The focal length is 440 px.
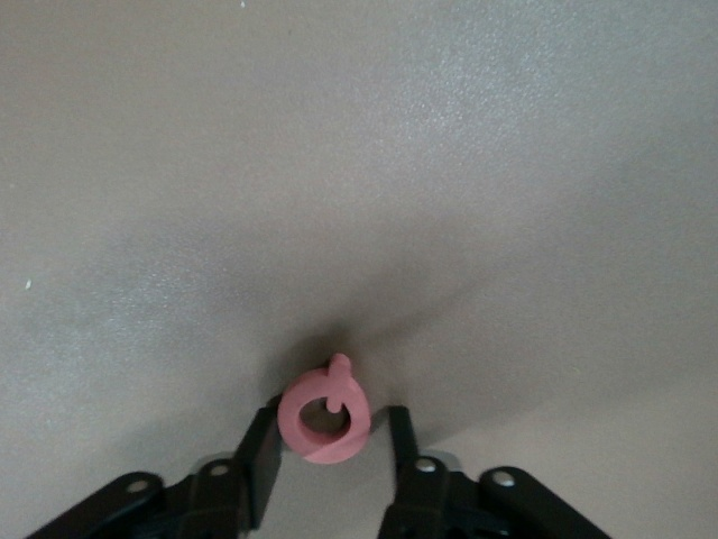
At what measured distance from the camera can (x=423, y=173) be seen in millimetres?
142

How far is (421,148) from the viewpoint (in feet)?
0.461

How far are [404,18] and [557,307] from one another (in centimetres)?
10.7

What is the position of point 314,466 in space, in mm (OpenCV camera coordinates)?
(-18, 73, 162)

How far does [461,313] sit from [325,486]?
0.273ft

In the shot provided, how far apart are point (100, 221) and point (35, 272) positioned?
31mm

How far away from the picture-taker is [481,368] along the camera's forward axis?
0.154 meters

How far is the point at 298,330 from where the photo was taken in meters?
0.152

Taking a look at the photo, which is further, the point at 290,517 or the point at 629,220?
the point at 290,517

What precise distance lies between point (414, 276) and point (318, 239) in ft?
0.115

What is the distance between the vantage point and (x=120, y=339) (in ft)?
0.505

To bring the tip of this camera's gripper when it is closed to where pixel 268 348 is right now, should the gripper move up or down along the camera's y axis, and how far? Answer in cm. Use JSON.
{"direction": "up", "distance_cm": 3.2}

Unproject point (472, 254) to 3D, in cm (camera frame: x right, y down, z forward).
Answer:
(3.8, -0.6, 14.6)

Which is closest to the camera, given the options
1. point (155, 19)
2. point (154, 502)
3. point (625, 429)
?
point (154, 502)

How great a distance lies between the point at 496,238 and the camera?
0.145 m

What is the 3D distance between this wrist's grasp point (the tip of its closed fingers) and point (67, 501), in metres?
0.107

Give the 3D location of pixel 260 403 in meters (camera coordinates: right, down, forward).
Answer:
(-0.037, 0.048, 0.158)

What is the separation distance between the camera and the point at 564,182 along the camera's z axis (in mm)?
142

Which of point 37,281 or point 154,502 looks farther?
point 37,281

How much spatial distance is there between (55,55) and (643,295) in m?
0.209

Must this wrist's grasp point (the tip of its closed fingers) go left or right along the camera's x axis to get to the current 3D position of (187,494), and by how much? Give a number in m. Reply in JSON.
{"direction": "left", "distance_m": 0.034}

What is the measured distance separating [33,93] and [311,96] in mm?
90

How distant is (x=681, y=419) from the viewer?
0.512ft

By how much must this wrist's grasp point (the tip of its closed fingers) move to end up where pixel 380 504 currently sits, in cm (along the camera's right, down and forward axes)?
(1.8, 2.9, 0.0)

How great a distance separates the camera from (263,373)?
0.155 m

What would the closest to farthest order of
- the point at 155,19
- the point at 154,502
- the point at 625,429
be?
the point at 154,502
the point at 155,19
the point at 625,429
